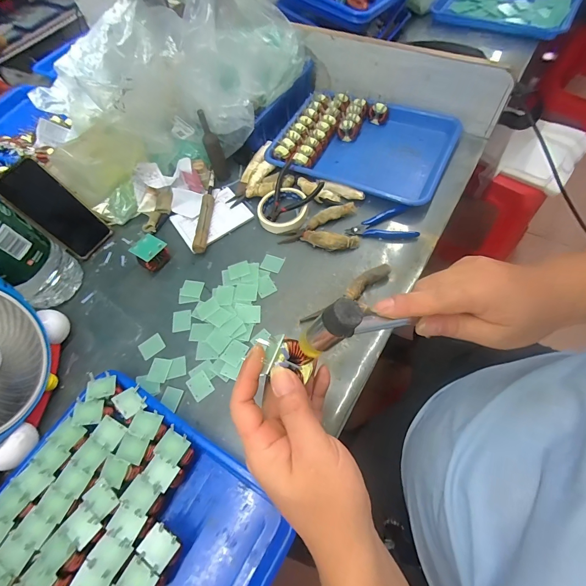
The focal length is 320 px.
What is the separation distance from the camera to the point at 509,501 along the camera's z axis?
0.258 metres

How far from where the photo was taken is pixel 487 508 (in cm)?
26.5

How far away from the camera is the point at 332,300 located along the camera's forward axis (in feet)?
1.640

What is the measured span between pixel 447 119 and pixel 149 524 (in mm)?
824

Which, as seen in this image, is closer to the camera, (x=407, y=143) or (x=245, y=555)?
(x=245, y=555)

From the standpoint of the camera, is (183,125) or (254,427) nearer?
(254,427)

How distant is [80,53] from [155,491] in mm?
750

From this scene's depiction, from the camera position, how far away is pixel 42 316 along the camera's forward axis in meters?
0.470

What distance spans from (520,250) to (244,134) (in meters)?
1.437

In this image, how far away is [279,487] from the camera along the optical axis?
8.41 inches

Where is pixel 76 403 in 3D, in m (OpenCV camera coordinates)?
(-0.287, 0.147, 0.418)

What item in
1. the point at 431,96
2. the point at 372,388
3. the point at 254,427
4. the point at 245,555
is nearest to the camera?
the point at 254,427

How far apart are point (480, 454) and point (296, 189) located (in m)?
0.484

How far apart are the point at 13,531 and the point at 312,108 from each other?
81.5 centimetres

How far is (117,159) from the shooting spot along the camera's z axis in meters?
0.585

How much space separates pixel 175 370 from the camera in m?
0.470

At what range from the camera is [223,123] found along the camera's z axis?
1.825 ft

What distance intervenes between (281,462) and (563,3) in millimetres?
1299

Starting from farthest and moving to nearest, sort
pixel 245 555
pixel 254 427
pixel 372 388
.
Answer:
1. pixel 372 388
2. pixel 245 555
3. pixel 254 427

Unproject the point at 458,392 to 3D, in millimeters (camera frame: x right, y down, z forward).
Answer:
(208, 125, 397)

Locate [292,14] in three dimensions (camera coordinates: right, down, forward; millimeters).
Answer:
(-2, -661, 748)

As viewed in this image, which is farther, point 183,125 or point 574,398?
point 183,125

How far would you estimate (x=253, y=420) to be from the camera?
0.238 metres
